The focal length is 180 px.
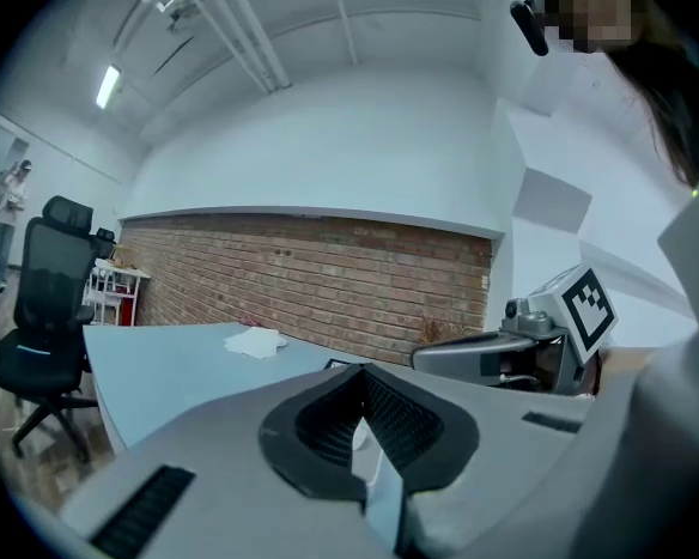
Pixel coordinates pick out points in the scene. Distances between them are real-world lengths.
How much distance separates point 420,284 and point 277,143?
1274 millimetres

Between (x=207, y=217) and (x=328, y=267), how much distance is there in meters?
1.193

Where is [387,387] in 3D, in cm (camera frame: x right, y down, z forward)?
(1.8, 5.4, 8.1)

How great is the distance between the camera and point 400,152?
2.605ft

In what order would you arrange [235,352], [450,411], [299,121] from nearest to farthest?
[450,411] → [235,352] → [299,121]

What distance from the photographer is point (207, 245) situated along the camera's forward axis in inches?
46.47

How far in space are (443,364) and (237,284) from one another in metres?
1.207

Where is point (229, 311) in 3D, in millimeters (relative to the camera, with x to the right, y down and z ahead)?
(-766, 207, 1034)

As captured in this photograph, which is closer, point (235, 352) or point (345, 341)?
point (235, 352)

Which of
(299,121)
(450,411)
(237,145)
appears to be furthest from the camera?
(237,145)

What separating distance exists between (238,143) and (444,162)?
59.79 inches

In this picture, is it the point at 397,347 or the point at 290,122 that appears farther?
the point at 290,122

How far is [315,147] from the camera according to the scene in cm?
92.0

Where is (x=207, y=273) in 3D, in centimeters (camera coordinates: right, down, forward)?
(-103.2, -4.1, 113.5)

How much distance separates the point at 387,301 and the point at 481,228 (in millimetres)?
541

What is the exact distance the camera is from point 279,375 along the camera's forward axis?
48.2cm

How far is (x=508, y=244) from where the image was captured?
0.604m

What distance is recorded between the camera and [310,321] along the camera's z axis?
904 mm

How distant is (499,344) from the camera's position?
0.380 ft

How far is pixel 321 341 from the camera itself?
34.43 inches

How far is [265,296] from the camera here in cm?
98.8

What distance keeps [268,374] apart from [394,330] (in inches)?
21.97
